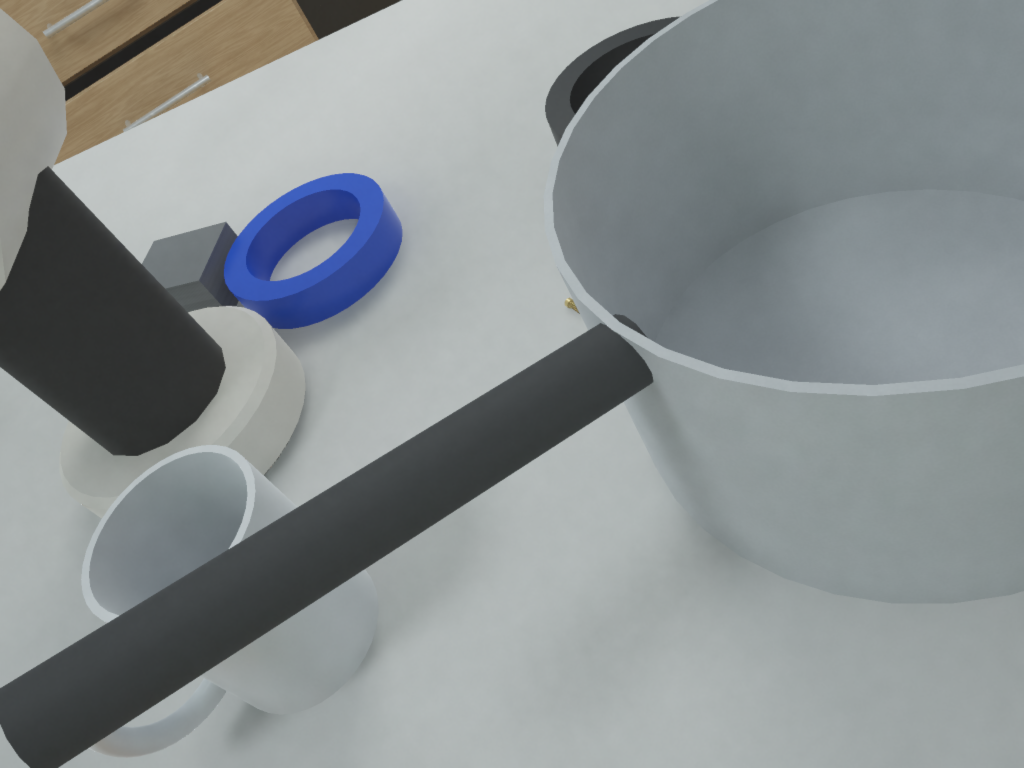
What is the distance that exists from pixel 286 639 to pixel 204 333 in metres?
0.182

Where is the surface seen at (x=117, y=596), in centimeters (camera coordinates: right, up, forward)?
(-13.7, -7.4, 28.9)

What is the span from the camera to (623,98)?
0.306 m

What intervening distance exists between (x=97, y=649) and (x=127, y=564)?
128 millimetres

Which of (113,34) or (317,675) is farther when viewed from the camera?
(113,34)

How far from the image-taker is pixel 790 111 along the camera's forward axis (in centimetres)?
34.2

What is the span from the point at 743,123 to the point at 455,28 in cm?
36.5

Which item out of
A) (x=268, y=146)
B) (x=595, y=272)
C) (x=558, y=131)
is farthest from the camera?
(x=268, y=146)

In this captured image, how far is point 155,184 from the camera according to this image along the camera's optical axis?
2.166 ft

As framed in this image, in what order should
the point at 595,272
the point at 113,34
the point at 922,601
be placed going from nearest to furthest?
the point at 922,601 < the point at 595,272 < the point at 113,34

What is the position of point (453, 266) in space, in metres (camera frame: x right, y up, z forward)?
(-0.032, 0.064, 0.455)

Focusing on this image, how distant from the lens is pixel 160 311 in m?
0.377

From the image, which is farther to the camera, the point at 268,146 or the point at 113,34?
the point at 113,34

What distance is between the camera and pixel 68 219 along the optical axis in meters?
0.336

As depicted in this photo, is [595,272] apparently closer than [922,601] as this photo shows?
No

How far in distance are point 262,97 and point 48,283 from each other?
1.347 feet

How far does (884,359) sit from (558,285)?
15.9cm

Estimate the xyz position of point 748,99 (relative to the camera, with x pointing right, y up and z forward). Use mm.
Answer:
(95, 114, 335)

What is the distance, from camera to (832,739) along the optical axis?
0.248 m

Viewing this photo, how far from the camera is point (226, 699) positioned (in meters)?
0.335

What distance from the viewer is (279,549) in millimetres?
193

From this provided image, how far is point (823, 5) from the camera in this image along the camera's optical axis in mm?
310

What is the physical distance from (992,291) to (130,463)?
378 millimetres
